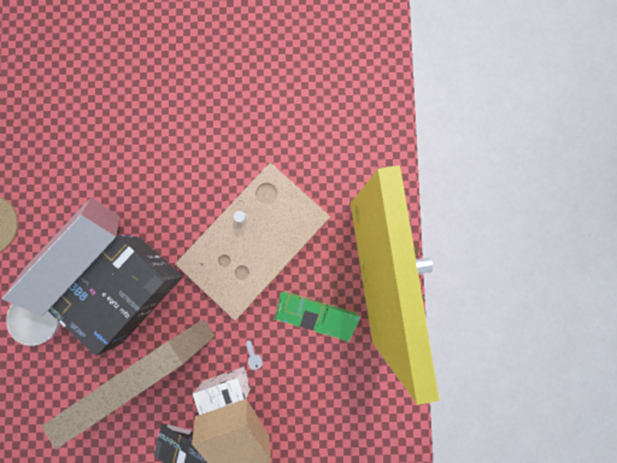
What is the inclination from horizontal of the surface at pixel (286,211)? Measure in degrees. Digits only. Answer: 0
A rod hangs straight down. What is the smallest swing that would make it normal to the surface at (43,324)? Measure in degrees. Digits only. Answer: 0
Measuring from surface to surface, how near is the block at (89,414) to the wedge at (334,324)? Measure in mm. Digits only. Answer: 90
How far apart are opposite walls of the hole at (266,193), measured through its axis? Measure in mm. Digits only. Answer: 33
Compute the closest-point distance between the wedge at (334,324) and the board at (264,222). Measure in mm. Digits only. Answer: 22
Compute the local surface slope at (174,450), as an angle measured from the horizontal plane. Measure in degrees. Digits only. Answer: 26
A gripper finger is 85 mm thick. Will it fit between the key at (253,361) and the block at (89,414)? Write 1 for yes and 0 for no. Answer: 0
